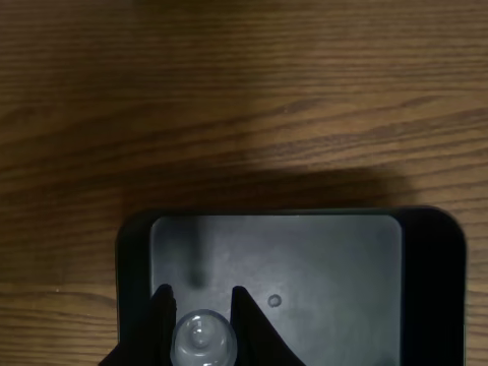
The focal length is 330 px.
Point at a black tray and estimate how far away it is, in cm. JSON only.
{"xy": [361, 268], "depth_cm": 21.4}
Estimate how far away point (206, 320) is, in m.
0.080
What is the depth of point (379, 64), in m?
0.215
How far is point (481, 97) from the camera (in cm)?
21.3
